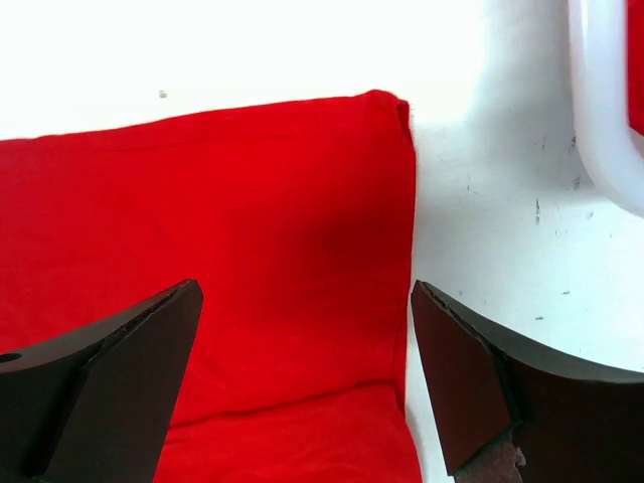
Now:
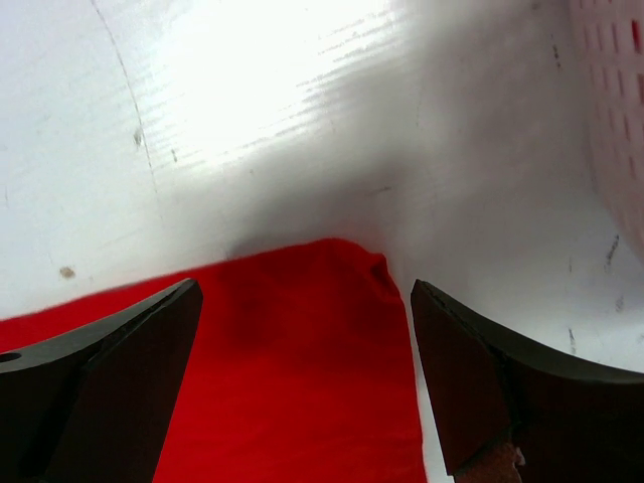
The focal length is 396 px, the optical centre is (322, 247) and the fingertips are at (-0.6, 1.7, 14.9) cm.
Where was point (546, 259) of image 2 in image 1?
[527, 135]
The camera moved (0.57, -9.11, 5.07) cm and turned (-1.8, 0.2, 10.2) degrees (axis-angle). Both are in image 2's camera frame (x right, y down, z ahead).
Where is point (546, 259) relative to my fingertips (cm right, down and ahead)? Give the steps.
In image 1: (527, 135)
Lens distortion: small
With the camera's turn undone = (527, 135) rotated by (1.8, -0.2, -10.2) degrees = (503, 87)
Shift in y = 87 − 259 = -172 px
Pixels from centre = 87 − 247 = -160 px
Depth = (focal length × move down − pixels from centre × move ahead) ÷ shift = (396 × (-9.11) − (-160) × 5.07) ÷ (-172) = (-3607.56 − (-811.2)) ÷ (-172) = -2796.36 ÷ (-172) = 16.3 cm
Right of the camera ≈ 9.4 cm
Down from the camera ≈ 0.5 cm
From the fingertips = (right, down, depth) − fingertips = (9.4, 0.5, 16.3) − (-0.6, 1.7, 14.9) = (10.0, -1.2, 1.4) cm
Would the fingertips close on that exact spot? no
